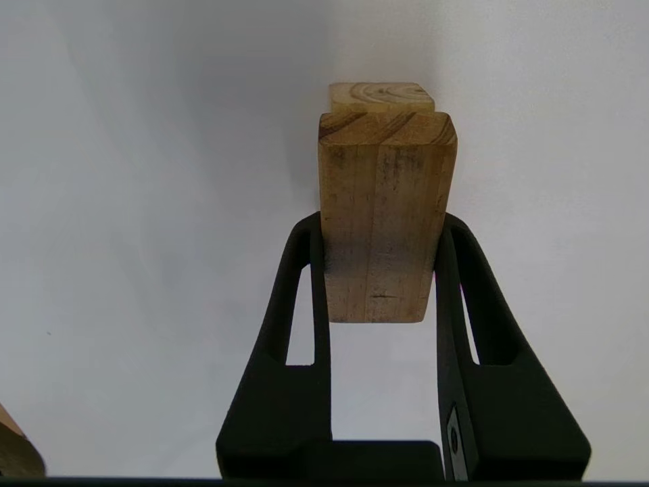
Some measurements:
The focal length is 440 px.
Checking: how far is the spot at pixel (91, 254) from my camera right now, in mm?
193mm, roughly.
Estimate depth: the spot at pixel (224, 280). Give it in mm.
Roughly 206mm from the viewpoint.
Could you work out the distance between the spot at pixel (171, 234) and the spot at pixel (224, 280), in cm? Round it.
Somewhere around 3cm.
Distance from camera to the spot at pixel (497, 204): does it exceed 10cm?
yes
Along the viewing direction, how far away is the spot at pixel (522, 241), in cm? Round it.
It's 20cm away.
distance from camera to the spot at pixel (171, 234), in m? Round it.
I'd say 0.19m.
